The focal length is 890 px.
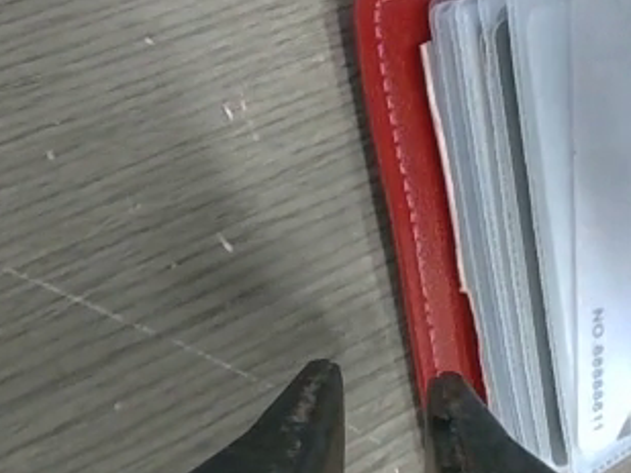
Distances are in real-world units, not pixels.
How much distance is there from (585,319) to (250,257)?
0.203 feet

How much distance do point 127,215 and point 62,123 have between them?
0.057 feet

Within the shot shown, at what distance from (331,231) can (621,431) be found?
0.07 metres

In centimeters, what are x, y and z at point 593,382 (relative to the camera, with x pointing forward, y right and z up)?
(16.1, 5.3, -2.8)

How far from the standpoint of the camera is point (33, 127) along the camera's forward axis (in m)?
0.14

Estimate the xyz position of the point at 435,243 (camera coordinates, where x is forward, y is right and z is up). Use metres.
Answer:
(0.162, 0.023, -0.001)

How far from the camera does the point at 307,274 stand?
0.16 m

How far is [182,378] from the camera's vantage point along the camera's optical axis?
0.509 ft

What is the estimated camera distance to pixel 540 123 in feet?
0.49

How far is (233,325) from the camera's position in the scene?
0.16m

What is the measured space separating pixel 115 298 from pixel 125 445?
1.03 inches

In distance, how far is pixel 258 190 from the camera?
0.15 metres

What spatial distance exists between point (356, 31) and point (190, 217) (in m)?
0.04

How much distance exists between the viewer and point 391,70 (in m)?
0.15

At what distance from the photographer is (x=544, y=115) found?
14.9 centimetres

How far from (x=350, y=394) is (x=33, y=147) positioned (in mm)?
72

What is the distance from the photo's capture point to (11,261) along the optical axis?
0.14 m

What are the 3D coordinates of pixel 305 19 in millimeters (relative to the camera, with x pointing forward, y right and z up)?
(152, -1, 37)
